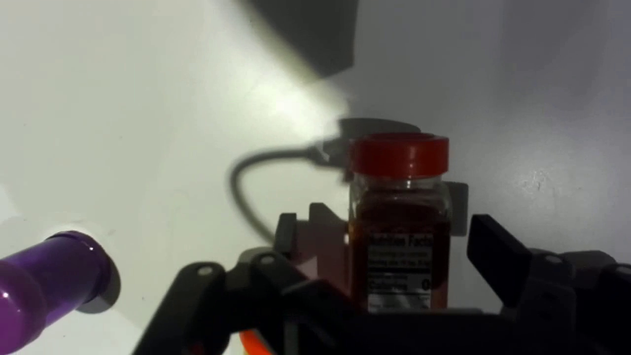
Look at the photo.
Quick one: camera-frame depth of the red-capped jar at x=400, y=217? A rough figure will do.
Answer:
Approximately 6 inches.
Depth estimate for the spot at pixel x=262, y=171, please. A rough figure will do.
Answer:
Approximately 8 inches.
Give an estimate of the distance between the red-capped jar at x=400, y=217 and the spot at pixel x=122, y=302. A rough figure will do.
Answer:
Approximately 7 inches.
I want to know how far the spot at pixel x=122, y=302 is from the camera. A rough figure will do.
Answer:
Approximately 9 inches.
